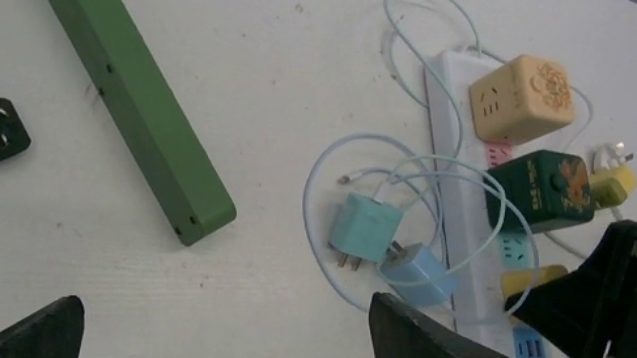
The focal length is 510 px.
Compared with the fingertips, the green bar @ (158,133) sits off to the side by 4.8 centimeters to the left.
With the gripper as reference, the two-tone teal plug @ (365,227) sits to the right.
Along the tool axis, the green bar sits beyond the tool tip by 15.7 centimeters.
With respect to the fingers, the dark green cube is located on the right.
The remaining forward travel before the fingers are even with the two-tone teal plug @ (365,227) is 16.6 centimeters.
Counting only the direction the gripper points, the dark green cube is ahead of the jaw tips by 20.0 centimeters.
